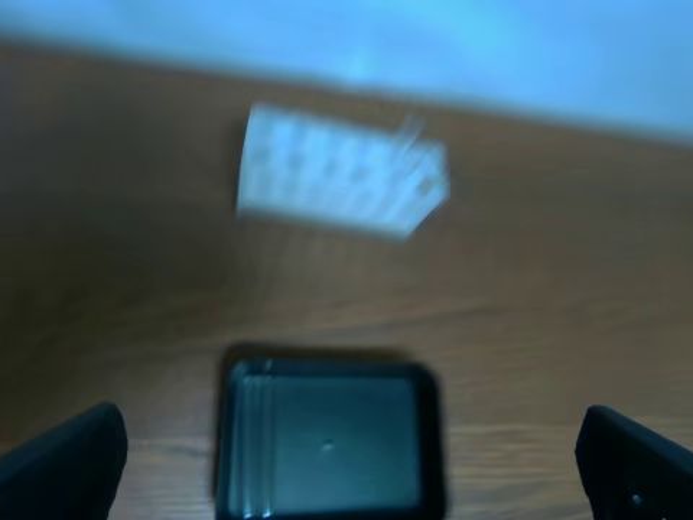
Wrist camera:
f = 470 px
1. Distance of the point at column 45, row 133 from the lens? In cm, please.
43.2 cm from the camera.
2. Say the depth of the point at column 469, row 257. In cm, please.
Estimated at 50.7 cm.
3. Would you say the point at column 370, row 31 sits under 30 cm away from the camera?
No.
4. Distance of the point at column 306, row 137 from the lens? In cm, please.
39.7 cm, roughly.
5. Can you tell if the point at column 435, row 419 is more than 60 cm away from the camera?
No.
